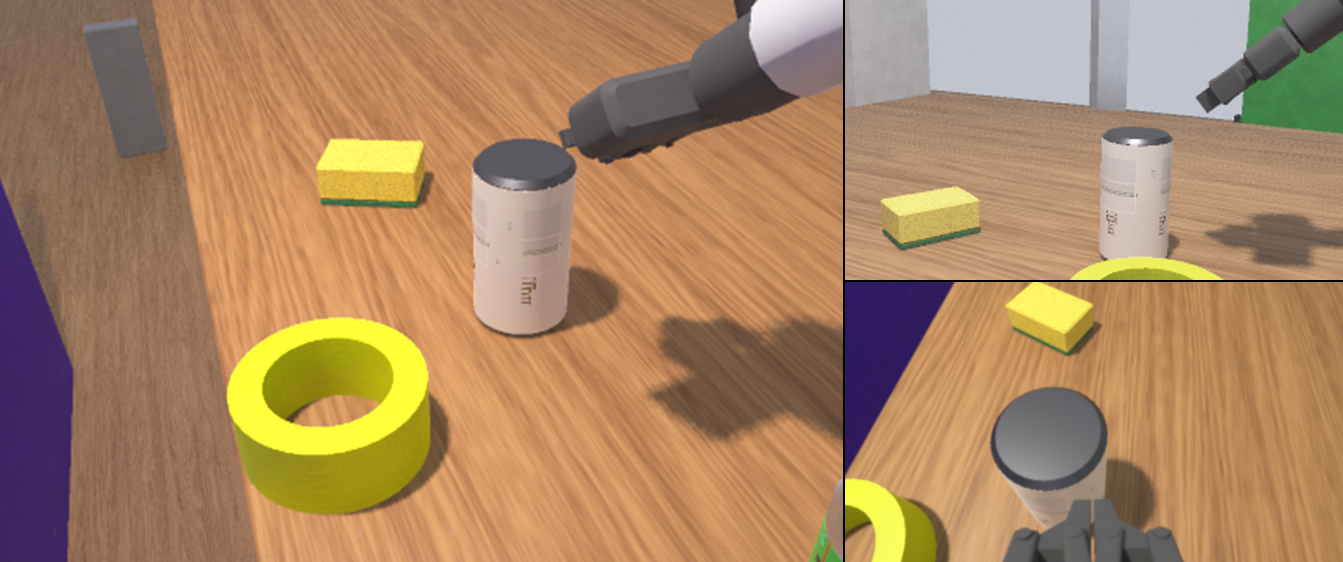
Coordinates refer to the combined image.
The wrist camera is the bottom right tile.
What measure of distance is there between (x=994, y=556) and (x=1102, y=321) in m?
0.291

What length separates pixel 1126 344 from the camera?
14.45 inches

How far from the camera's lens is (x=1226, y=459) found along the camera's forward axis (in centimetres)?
29.0

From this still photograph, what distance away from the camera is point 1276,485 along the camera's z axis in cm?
27.6

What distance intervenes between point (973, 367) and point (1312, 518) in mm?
367

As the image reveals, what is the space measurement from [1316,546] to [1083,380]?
258 mm

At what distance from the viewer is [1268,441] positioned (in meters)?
0.299

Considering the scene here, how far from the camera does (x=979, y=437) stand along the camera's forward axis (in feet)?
0.998

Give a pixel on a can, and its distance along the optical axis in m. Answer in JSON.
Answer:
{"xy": [1052, 451], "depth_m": 0.161}

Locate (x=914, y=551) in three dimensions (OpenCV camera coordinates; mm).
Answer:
(-129, 93, 219)

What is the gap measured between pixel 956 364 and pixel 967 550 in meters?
0.209

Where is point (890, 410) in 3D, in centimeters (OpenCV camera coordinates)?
(-21.7, -1.3, 32.2)

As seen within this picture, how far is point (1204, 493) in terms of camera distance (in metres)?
0.273

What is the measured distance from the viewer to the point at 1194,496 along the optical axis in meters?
0.272

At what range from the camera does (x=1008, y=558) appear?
83 millimetres

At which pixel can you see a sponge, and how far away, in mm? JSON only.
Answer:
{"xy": [1051, 317], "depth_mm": 337}
